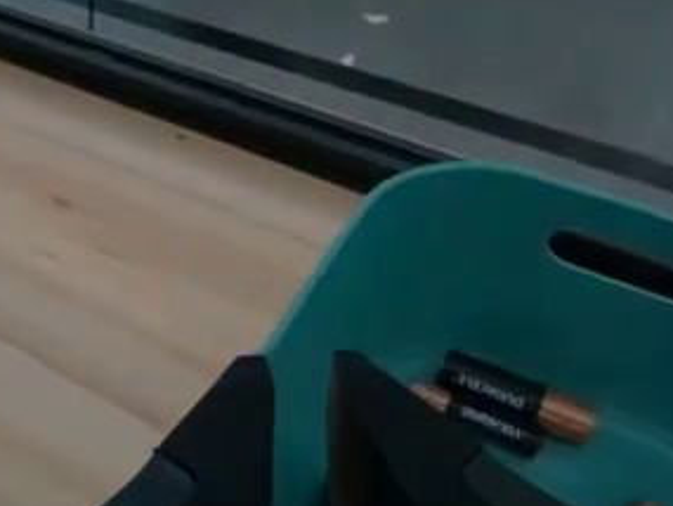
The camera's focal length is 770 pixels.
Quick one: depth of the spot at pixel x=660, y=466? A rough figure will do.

0.26 metres

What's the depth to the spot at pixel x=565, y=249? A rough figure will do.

0.24 metres

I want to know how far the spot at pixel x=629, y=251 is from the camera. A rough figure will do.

0.23 metres

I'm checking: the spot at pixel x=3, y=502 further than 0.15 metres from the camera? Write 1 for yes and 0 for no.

1

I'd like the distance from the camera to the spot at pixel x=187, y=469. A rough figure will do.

0.07 metres

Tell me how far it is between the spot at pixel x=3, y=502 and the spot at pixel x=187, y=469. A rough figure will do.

0.20 metres

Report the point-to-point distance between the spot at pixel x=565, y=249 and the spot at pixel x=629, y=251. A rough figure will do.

0.02 metres

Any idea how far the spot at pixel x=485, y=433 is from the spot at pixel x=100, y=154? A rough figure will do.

0.20 metres

